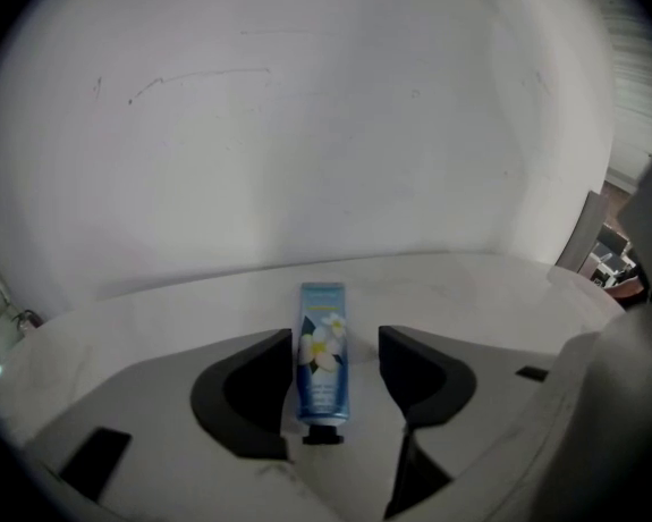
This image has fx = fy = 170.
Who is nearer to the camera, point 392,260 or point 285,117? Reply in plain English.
Point 285,117 is closest.
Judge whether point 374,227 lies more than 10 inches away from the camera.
Nope.
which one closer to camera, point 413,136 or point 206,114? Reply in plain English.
Looks like point 206,114.
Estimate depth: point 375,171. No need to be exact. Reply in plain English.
Roughly 5 inches from the viewpoint.
